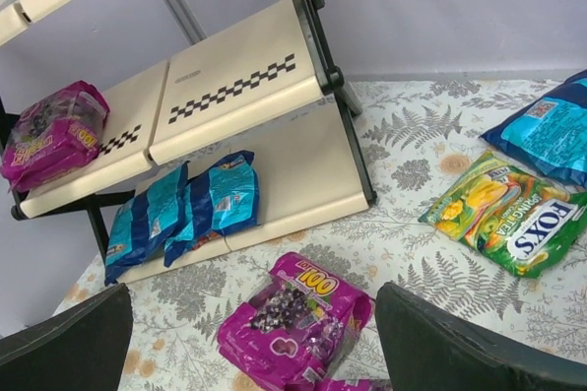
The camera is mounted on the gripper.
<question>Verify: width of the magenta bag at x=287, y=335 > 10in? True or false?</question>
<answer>false</answer>
